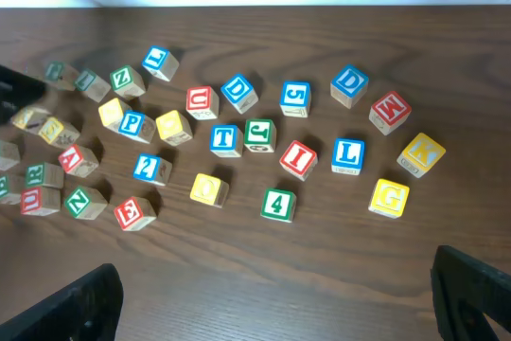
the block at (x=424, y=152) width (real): 3.8cm
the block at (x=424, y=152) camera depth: 30.2cm
